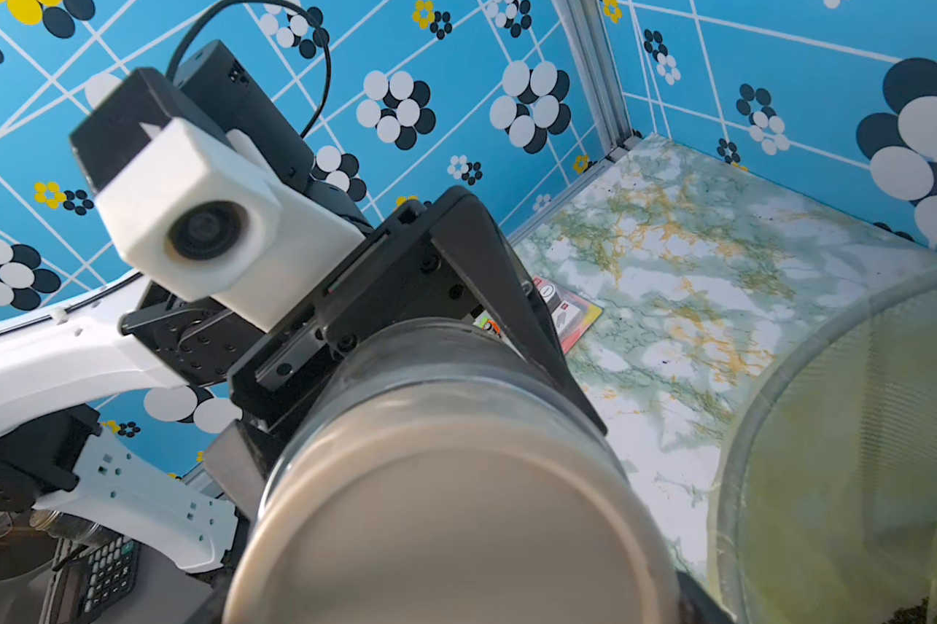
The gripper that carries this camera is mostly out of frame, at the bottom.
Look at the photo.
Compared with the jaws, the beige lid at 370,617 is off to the left.
